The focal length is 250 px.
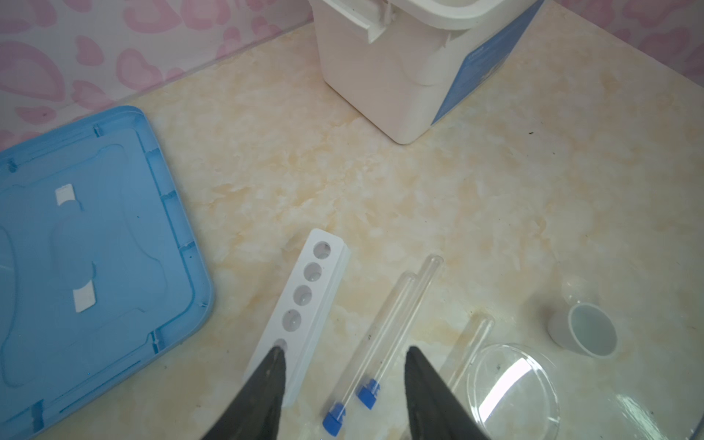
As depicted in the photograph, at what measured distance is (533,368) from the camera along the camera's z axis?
246mm

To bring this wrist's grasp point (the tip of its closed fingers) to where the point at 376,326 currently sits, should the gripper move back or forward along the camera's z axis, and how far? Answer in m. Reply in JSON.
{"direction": "forward", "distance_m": 0.167}

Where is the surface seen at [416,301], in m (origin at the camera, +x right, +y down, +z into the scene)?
(0.081, 0.085, 0.271)

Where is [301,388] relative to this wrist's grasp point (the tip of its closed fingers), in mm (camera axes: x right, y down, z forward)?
(-39, 102, 145)

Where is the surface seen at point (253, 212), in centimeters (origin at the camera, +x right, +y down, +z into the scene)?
(-11.2, -0.8, 31.2)

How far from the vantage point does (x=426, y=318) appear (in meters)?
0.264

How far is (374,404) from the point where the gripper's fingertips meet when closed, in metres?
0.183

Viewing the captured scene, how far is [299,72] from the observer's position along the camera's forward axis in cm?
41.3

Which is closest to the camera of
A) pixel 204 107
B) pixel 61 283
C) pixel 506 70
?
pixel 61 283

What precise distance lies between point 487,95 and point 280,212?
1.210 ft

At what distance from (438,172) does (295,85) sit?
0.856 ft

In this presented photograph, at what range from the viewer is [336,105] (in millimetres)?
384

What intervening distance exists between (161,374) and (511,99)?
57.0cm

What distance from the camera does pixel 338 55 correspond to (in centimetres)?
32.3

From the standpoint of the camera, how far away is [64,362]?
23.9cm

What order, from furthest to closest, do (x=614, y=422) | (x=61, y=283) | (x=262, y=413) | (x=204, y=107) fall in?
(x=204, y=107) > (x=61, y=283) > (x=614, y=422) > (x=262, y=413)

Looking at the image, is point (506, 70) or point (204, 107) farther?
point (506, 70)

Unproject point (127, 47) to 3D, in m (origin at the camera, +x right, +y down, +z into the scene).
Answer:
(-0.323, -0.243, 0.371)

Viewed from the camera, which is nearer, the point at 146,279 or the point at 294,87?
the point at 146,279

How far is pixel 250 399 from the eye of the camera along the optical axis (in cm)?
6.8

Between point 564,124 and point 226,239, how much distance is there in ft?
1.662

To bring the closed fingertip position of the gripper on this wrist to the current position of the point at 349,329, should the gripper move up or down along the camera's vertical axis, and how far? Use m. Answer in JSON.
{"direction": "down", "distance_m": 0.058}

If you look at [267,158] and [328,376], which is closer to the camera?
[328,376]

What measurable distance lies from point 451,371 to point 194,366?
25.6cm

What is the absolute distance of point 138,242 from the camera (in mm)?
288

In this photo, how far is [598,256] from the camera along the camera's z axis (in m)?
0.293

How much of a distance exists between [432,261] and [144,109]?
0.466 m
